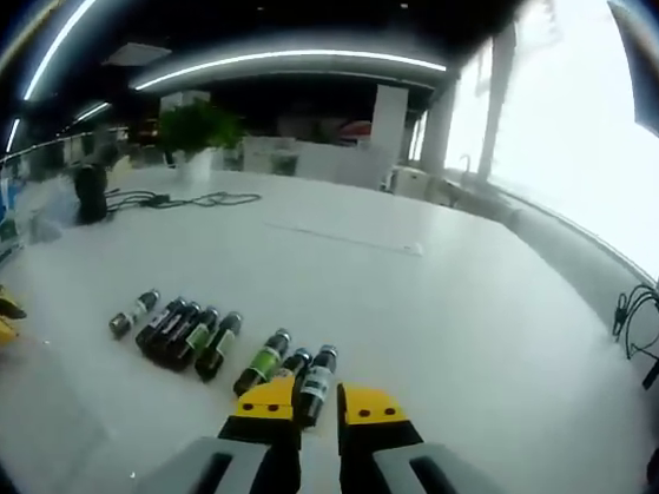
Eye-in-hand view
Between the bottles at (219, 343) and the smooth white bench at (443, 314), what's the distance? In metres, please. It's about 0.249 m.
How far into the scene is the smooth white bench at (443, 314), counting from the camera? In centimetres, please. Close to 27.4 cm.
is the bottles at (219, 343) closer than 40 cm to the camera Yes.
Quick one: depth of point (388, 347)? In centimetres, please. It's roughly 21.5 cm from the lens.
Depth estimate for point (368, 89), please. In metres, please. Roughly 4.384 m from the viewpoint.
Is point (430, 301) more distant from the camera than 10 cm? Yes.
